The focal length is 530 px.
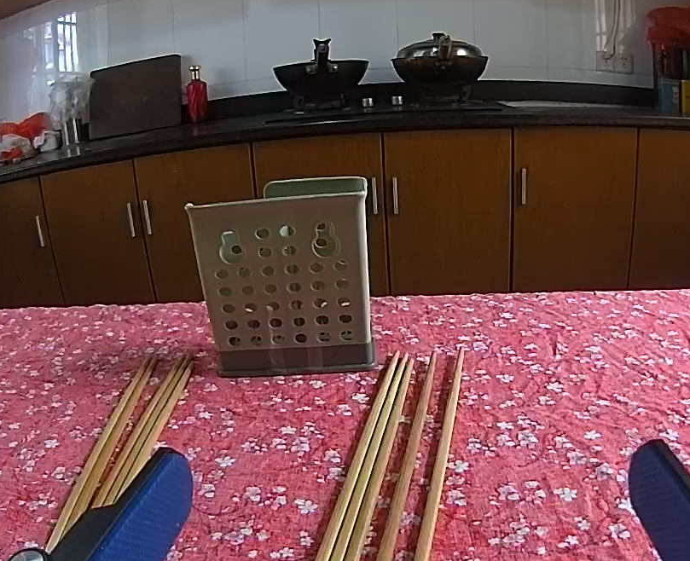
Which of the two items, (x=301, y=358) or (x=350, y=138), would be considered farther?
(x=350, y=138)

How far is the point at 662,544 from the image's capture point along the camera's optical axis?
0.080 metres

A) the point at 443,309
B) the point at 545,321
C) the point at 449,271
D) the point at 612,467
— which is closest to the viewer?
the point at 612,467

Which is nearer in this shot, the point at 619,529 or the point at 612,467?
the point at 619,529

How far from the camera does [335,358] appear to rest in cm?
41.7

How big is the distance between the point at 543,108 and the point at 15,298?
6.462 feet

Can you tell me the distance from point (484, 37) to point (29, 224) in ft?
5.926

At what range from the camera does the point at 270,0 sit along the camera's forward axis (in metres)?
1.843

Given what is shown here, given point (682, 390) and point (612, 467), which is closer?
point (612, 467)

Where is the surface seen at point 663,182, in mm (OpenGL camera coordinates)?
(1005, 327, -1445)

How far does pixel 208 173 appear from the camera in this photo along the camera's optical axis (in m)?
1.511

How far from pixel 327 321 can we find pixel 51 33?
2.293m

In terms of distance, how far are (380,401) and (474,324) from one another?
157 mm

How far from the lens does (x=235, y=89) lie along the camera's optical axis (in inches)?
77.32

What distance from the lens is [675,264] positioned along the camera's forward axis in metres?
1.538

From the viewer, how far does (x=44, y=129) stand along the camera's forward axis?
6.444 feet

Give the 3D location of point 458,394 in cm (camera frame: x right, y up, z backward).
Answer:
(8.0, -8.1, -36.3)

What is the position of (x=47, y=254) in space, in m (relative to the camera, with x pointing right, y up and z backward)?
(-1.039, 0.097, -1.623)

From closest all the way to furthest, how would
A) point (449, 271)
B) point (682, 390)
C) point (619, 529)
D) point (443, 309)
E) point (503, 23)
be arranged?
point (619, 529), point (682, 390), point (443, 309), point (449, 271), point (503, 23)

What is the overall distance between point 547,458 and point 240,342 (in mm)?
248

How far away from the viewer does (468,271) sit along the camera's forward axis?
5.224 feet

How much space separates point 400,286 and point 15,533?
1.425 m

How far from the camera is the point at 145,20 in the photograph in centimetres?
188.0
